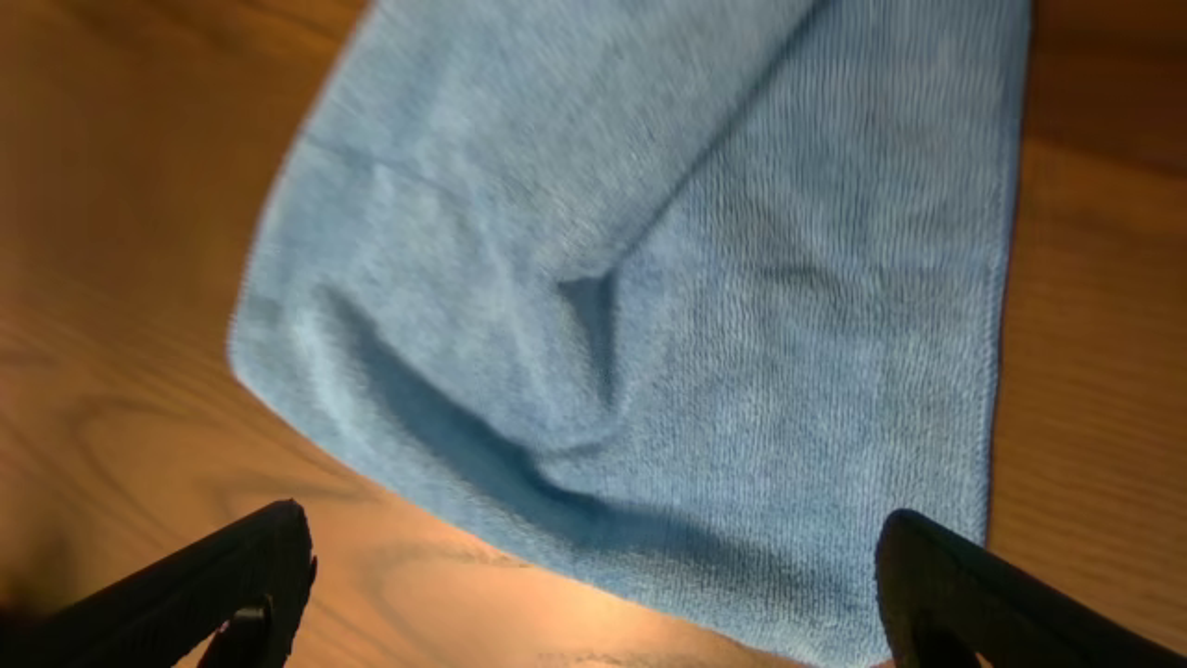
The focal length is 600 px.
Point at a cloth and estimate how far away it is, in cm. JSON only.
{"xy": [620, 305], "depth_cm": 22.0}
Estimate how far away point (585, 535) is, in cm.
22.4
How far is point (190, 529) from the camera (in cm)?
32.0
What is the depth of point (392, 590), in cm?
28.0
